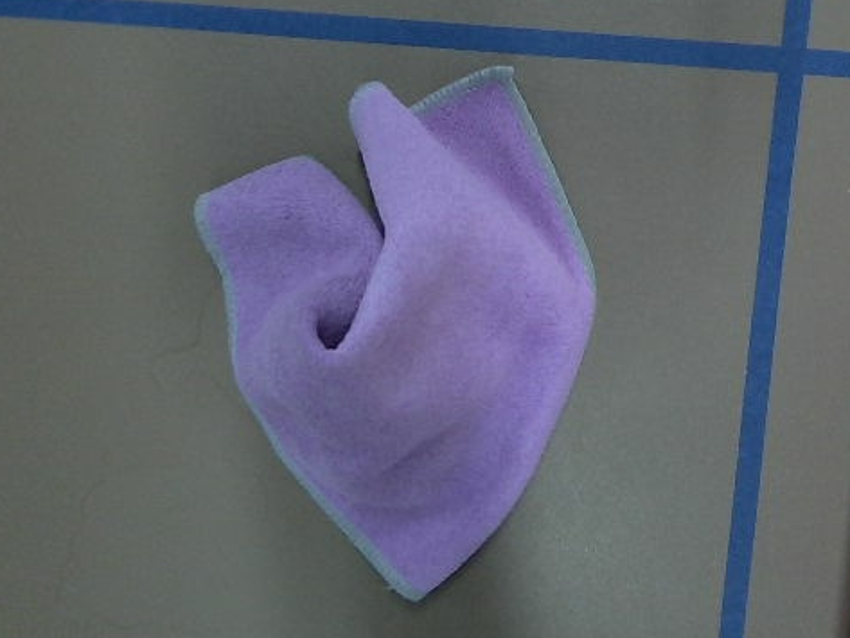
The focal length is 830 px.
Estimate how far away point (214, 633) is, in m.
0.354
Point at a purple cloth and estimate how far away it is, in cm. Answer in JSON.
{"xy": [408, 354], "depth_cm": 27.1}
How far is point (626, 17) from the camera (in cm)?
32.7
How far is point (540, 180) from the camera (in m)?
0.331
